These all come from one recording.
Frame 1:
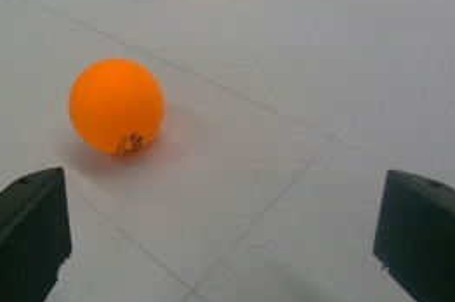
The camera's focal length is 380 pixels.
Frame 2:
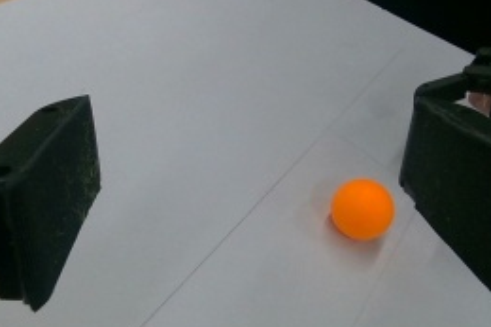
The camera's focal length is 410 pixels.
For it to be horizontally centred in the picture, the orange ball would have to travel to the left.
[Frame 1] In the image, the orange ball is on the left.
